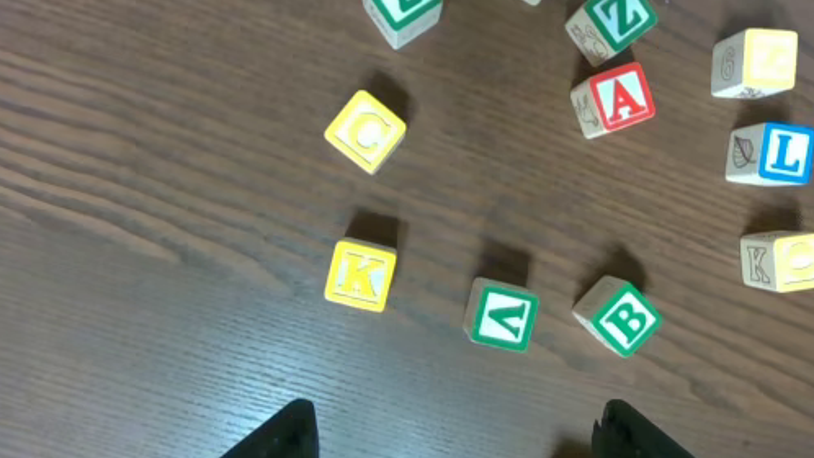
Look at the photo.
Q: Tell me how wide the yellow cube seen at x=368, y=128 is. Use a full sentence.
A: The real width of the yellow cube seen at x=368, y=128 is roughly 1.2 inches.
